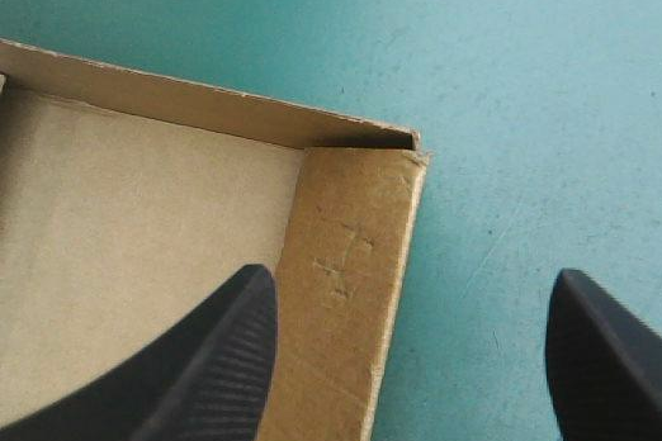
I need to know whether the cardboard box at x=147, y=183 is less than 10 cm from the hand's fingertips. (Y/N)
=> N
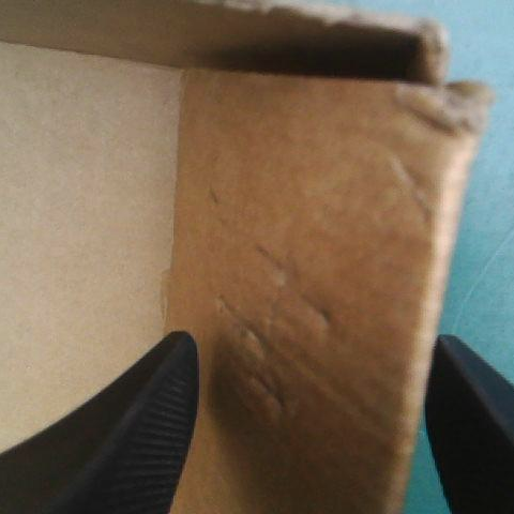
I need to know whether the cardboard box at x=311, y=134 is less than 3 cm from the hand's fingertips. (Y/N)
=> N
